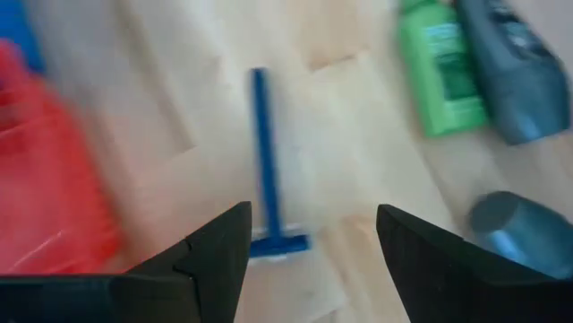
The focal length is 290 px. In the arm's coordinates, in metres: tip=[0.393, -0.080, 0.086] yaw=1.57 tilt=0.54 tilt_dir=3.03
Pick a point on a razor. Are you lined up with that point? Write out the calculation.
Razor: at (266, 161)
Spot straight below the gripper: (298, 217)
Offset right in the image ≈ -0.020 m
Offset up in the image ≈ 0.033 m
Image right, in the arm's axes = (cos(yaw), sin(yaw)) = (cos(1.57), sin(1.57)) = (0.001, 1.000)
Image up, in the arm's axes = (-sin(yaw), cos(yaw)) = (-1.000, 0.001)
Move = offset right × image right + offset up × image up = -0.020 × (0.001, 1.000) + 0.033 × (-1.000, 0.001) = (-0.033, -0.020) m
Target = tip + move = (0.393, -0.080) + (-0.033, -0.020) = (0.360, -0.100) m
Length of the move = √((-0.033)² + (-0.020)²) = 0.039 m
Lined up (within 0.02 m)? 0.039 ≥ 0.02, so no
